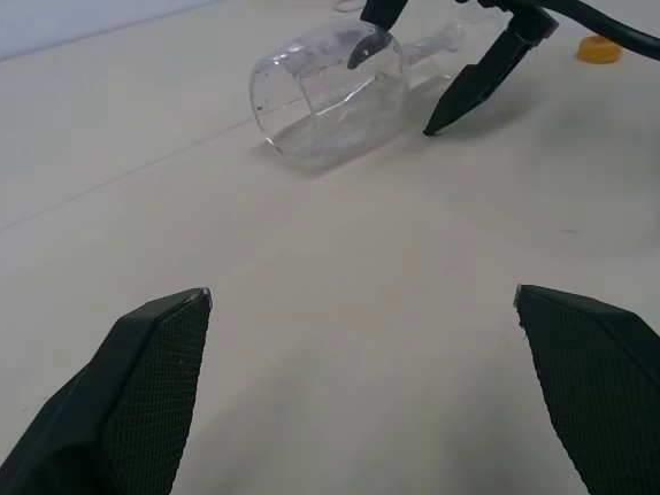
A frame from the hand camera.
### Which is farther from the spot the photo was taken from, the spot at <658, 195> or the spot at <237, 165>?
The spot at <237, 165>

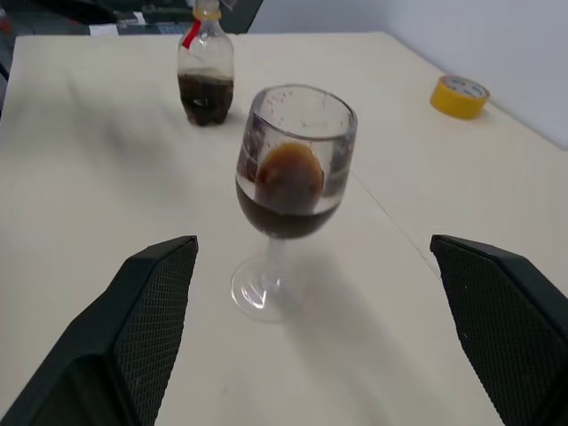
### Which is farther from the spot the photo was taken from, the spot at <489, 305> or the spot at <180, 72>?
The spot at <180, 72>

